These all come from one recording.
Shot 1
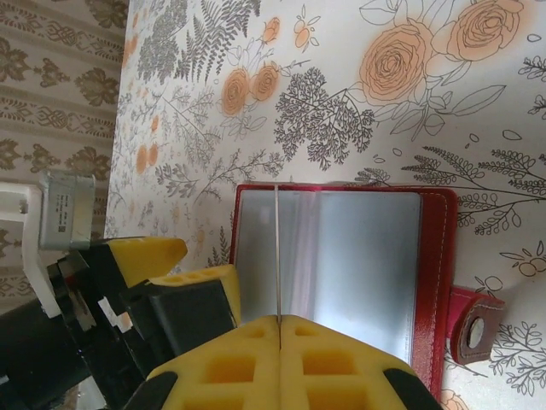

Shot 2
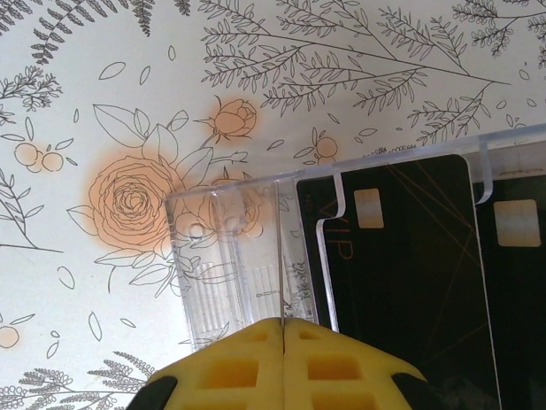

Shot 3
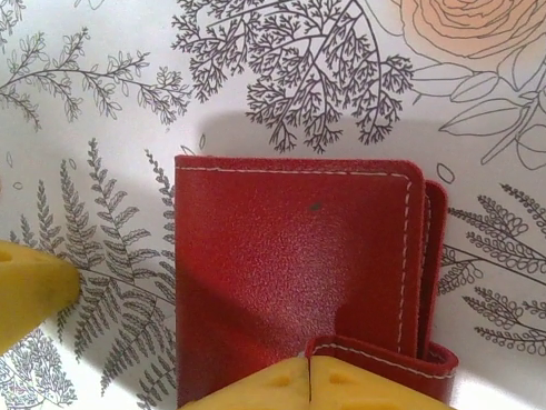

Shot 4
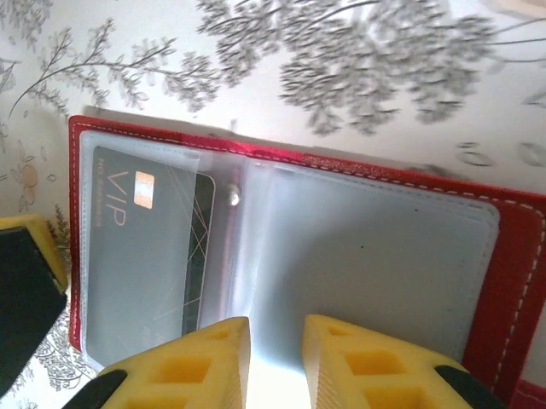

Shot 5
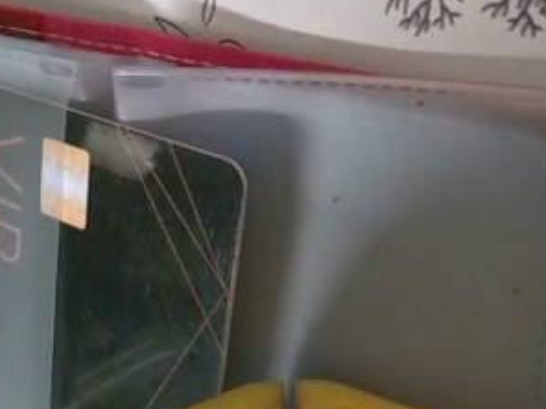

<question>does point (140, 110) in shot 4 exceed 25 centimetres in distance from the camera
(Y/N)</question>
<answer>N</answer>
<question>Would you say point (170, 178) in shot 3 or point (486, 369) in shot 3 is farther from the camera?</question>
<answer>point (170, 178) in shot 3</answer>
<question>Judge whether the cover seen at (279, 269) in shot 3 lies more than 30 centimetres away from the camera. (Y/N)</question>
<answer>N</answer>
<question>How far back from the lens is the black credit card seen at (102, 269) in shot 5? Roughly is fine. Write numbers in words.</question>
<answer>eleven centimetres</answer>
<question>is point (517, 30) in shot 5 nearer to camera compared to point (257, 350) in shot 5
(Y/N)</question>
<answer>Y</answer>
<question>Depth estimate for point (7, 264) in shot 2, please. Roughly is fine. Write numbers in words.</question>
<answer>fifteen centimetres</answer>
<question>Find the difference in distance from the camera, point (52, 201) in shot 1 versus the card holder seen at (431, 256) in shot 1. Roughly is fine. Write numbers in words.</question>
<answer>three centimetres</answer>
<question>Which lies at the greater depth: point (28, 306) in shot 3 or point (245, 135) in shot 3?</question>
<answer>point (28, 306) in shot 3</answer>
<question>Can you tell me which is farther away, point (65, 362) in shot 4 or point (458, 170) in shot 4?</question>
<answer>point (65, 362) in shot 4</answer>
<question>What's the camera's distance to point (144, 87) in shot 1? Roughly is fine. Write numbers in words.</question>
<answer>forty-five centimetres</answer>
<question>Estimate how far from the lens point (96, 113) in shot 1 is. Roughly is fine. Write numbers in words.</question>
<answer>fifty-nine centimetres</answer>
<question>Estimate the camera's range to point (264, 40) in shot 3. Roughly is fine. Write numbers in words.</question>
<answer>thirteen centimetres</answer>
